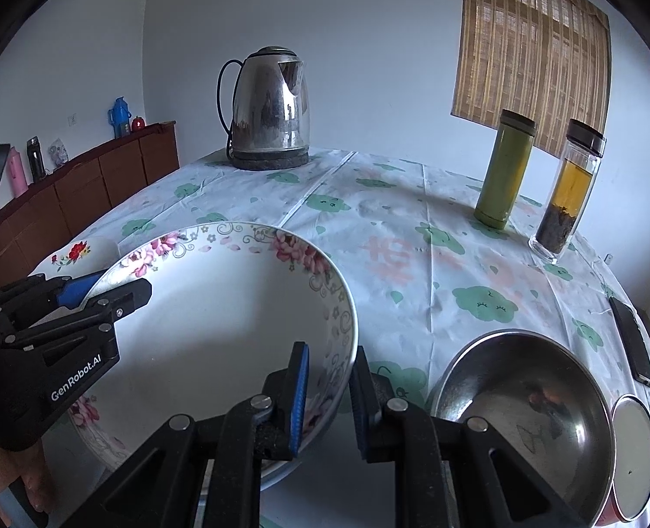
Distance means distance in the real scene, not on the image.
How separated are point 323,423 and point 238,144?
51.2 cm

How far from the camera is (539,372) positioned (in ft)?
0.347

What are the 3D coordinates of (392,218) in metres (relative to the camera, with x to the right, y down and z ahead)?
(0.086, -0.060, 0.332)

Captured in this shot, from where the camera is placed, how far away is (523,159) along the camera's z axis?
0.940ft

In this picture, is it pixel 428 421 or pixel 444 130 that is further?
pixel 444 130

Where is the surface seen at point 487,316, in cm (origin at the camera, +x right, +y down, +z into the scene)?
(14.6, 4.5, 20.3)

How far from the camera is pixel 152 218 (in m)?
0.312

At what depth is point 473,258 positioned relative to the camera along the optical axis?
27.3 cm

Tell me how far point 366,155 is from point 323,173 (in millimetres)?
197

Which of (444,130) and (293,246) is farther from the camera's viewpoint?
(444,130)

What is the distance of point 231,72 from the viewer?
1.484 meters

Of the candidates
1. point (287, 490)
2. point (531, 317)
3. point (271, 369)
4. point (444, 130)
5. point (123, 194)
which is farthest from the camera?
point (123, 194)

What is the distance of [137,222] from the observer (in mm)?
303

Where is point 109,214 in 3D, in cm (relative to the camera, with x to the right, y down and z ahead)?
(-35.2, -8.9, 32.5)

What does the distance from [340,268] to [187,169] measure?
0.436 metres

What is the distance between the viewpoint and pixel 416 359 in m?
0.167

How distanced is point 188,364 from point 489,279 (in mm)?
282

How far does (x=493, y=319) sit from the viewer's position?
0.201 metres

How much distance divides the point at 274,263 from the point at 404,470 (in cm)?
15.1

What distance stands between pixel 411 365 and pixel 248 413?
12.9 centimetres

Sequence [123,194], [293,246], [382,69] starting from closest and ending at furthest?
[293,246] → [382,69] → [123,194]

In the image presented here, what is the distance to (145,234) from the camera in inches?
10.84

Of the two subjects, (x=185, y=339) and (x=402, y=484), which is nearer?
(x=402, y=484)
